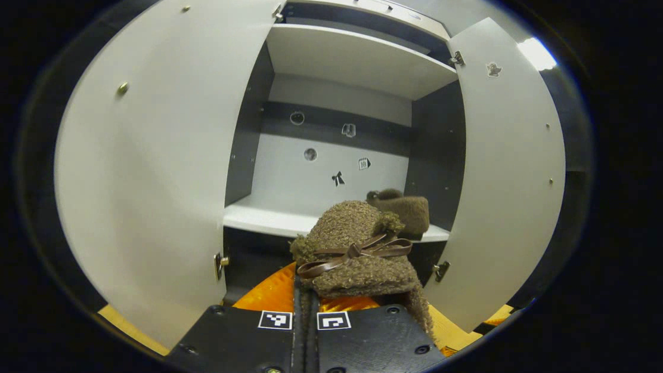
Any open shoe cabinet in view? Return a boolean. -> true
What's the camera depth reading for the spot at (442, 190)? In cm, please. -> 41.4
